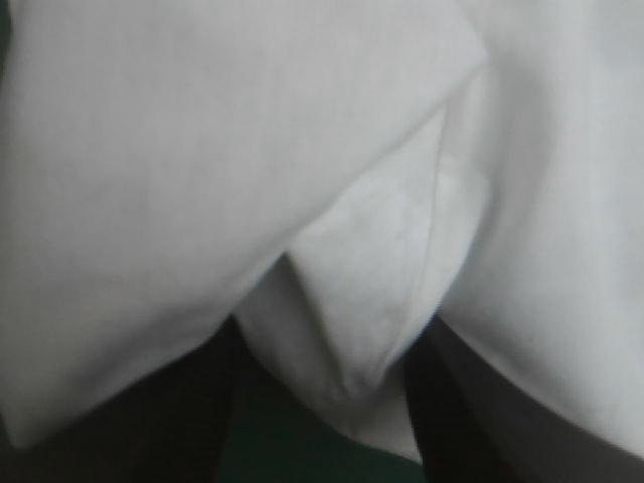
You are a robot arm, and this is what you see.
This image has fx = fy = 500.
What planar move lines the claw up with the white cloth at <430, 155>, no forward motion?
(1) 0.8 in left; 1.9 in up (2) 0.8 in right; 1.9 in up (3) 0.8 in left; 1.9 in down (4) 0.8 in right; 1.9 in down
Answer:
(2) 0.8 in right; 1.9 in up
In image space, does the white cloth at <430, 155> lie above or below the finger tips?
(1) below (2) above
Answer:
(2) above
